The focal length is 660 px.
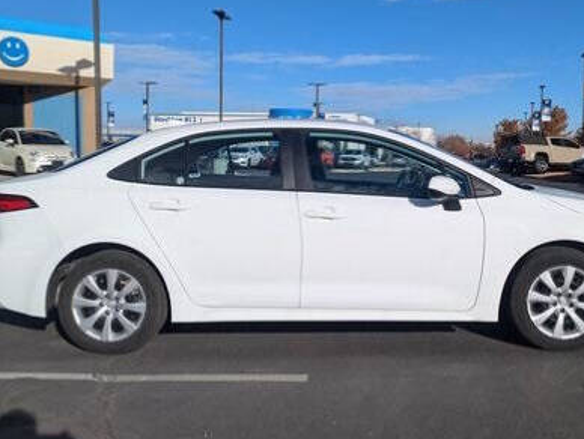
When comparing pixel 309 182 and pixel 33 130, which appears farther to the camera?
pixel 33 130

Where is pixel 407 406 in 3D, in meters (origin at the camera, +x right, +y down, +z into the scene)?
(0.65, 1.04, 3.70)

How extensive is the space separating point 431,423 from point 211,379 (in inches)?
55.4

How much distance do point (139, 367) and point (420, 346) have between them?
6.24 ft

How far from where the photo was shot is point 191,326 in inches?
208

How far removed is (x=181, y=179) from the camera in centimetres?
461

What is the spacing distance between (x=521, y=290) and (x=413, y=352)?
856 millimetres

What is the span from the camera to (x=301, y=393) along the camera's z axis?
3.94m

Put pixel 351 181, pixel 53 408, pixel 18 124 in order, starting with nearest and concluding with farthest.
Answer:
1. pixel 53 408
2. pixel 351 181
3. pixel 18 124

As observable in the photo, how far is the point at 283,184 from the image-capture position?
14.8ft

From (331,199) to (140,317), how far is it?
59.4 inches

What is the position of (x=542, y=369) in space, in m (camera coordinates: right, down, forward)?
(1.61, 0.96, 4.15)

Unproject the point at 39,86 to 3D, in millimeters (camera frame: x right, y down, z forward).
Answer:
(-10145, -5432, 27462)

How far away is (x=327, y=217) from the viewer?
14.3ft

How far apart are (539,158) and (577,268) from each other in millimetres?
27324

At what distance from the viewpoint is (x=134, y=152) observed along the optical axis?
4.70 meters

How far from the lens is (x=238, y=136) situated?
4708 millimetres

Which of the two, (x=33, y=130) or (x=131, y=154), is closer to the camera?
(x=131, y=154)

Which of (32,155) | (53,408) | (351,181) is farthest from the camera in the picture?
(32,155)

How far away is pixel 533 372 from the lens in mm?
4105

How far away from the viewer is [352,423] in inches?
139

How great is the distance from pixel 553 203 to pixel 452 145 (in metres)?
65.8

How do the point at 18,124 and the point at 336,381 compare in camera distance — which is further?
the point at 18,124
